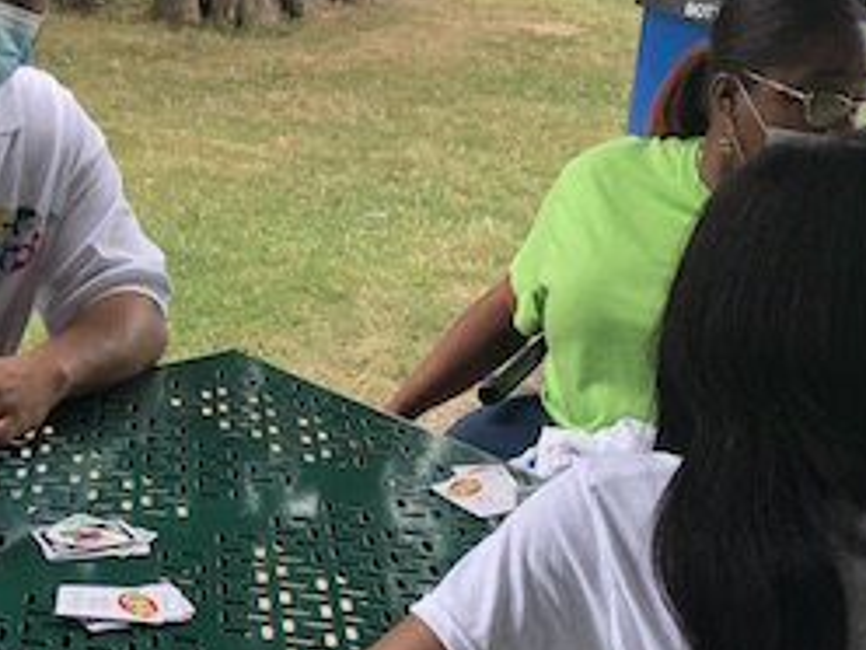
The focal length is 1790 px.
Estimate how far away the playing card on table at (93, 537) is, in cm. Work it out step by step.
Edges: (33, 539), (156, 535)
True size: about 13.2 cm
Apparent size = sqrt((156 - 33)^2 + (539 - 535)^2) = 123 px
Distance = focal length * true size / apparent size = 1790 * 13.2 / 123 = 192.1 cm
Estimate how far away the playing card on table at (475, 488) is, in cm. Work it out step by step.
Edges: (431, 487), (519, 486)
True size: about 10.6 cm
Apparent size = sqrt((519 - 431)^2 + (487 - 486)^2) = 88 px
Distance = focal length * true size / apparent size = 1790 * 10.6 / 88 = 215.6 cm
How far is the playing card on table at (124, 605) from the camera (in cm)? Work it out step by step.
Edges: (54, 609), (193, 605)
True size: about 13.9 cm
Apparent size = sqrt((193 - 54)^2 + (609 - 605)^2) = 139 px
Distance = focal length * true size / apparent size = 1790 * 13.9 / 139 = 179.0 cm
